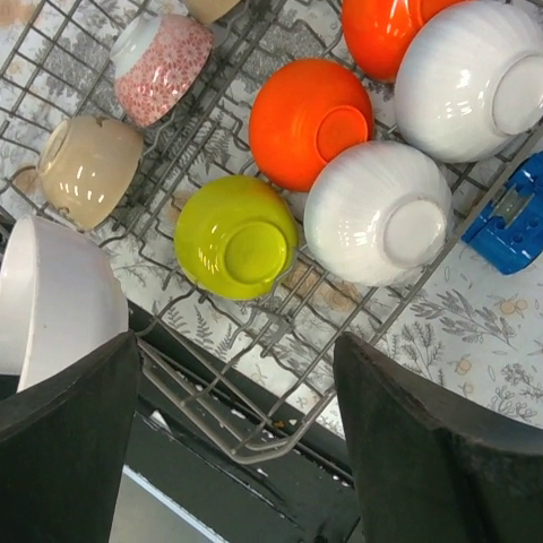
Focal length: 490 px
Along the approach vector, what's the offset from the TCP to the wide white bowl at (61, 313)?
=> Around 41 millimetres.
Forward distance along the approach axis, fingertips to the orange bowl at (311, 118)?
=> Around 250 millimetres.
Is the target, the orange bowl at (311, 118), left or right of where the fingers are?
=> Right.
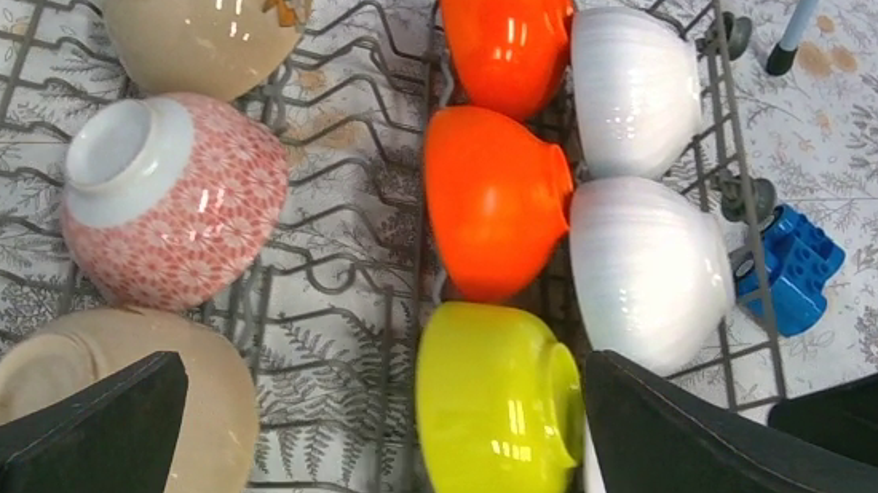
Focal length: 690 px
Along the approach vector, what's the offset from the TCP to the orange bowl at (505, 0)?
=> Around 284 millimetres.
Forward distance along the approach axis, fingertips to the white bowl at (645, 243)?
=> Around 147 millimetres.
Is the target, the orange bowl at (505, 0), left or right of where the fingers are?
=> Right.
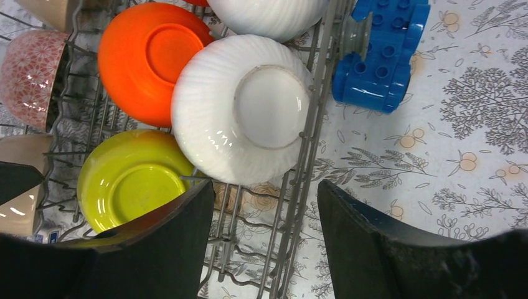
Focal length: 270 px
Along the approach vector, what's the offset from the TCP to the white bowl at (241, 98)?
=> Around 48 millimetres.
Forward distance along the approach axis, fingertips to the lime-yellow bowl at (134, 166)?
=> Around 42 millimetres.
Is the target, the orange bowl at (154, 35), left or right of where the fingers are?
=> Left.
